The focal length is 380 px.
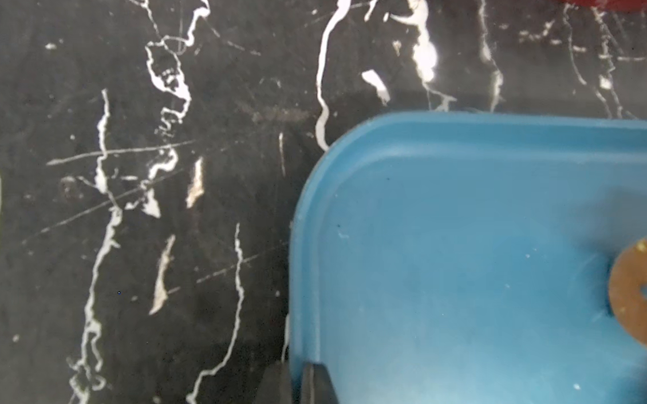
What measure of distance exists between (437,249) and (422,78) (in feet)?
0.17

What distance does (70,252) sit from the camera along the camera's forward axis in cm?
9.2

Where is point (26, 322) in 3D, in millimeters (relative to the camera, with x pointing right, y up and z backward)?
(-71, -27, -89)

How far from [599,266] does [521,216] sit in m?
0.03

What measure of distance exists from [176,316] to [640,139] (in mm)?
145

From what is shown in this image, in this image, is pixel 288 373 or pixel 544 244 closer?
pixel 288 373

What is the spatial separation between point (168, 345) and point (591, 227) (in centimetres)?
12.5

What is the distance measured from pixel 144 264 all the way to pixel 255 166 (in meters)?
0.04

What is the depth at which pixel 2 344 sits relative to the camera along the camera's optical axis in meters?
0.09

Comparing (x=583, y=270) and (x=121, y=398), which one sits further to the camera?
(x=583, y=270)

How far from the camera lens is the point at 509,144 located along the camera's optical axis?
0.383 feet

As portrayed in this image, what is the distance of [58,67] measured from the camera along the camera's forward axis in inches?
3.66

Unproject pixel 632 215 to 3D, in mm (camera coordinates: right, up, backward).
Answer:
(94, -3, -125)

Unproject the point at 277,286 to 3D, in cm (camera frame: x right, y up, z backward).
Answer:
(-1.3, -2.1, -10.6)

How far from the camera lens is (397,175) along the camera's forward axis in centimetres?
10.9

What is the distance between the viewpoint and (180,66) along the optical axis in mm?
101

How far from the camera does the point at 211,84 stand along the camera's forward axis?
0.10 meters

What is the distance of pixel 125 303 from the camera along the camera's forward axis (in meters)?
0.10

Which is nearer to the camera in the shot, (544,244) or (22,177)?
(22,177)

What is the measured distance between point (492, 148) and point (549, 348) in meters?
0.05

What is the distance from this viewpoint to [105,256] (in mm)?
94
